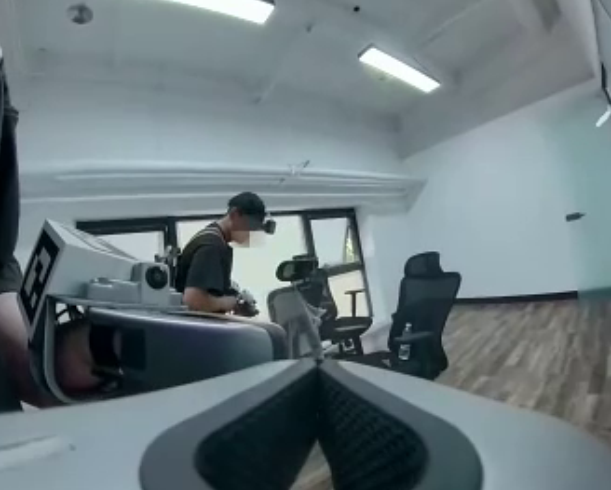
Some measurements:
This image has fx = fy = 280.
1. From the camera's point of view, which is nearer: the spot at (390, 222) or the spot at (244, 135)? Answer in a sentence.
In the comparison between the spot at (390, 222) and the spot at (244, 135), the closer to the camera is the spot at (244, 135).
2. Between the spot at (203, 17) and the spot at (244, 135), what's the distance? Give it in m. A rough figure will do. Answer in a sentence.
The actual distance between the spot at (203, 17) and the spot at (244, 135) is close to 1.4 metres.
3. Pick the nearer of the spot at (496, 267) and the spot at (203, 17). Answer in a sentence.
Looking at the spot at (496, 267) and the spot at (203, 17), what sits nearer the lens is the spot at (203, 17).
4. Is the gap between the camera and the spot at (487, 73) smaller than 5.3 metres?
yes
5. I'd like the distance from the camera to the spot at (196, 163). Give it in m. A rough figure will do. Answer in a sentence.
The estimated depth of the spot at (196, 163) from the camera is 2.8 metres.
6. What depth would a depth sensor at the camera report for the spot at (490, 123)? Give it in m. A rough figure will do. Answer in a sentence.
The spot at (490, 123) is at a depth of 3.4 metres.
